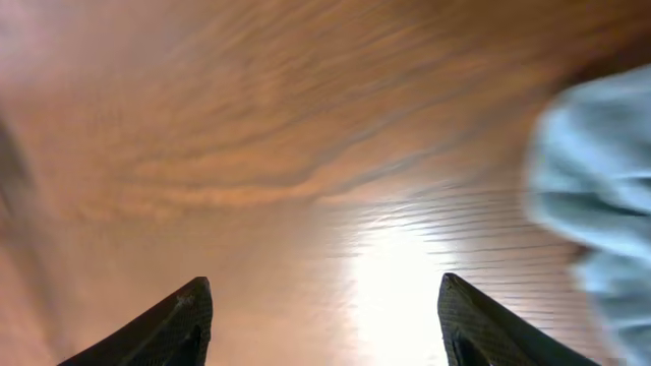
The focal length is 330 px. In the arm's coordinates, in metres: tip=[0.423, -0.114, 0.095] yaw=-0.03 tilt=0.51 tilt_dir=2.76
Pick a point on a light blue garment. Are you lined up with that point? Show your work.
Light blue garment: pixel (591, 158)
Where the gripper would land: (411, 202)
Gap right in the image ≈ 0.072 m
Gap up in the image ≈ 0.035 m
Image right, in the arm's axes = (cos(yaw), sin(yaw)) = (cos(-0.03), sin(-0.03)) = (1.000, -0.030)
Image up, in the arm's axes = (-sin(yaw), cos(yaw)) = (0.030, 1.000)
Move = gap right · image right + gap up · image up = 0.072 · (1.000, -0.030) + 0.035 · (0.030, 1.000) = (0.073, 0.033) m
New position = tip + move = (0.423, -0.114) + (0.073, 0.033) = (0.496, -0.081) m
Distance to move = √(0.073² + 0.033²) = 0.080 m
Lined up (within 0.02 m)? 0.080 ≥ 0.02, so no
